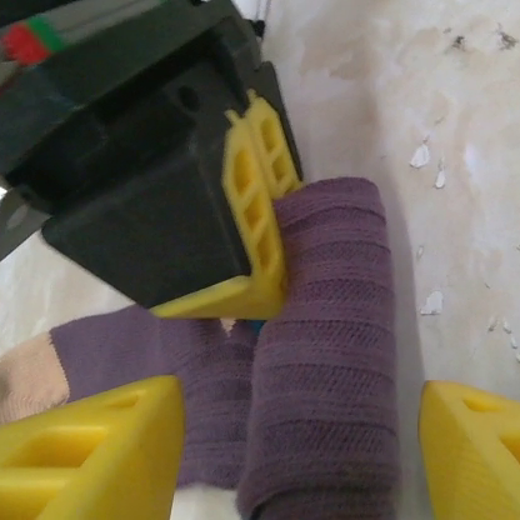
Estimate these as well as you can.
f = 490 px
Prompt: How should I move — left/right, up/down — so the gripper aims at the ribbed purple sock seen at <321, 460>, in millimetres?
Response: 4 to the right, then 19 down

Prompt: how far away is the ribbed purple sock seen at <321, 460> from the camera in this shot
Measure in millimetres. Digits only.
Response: 105

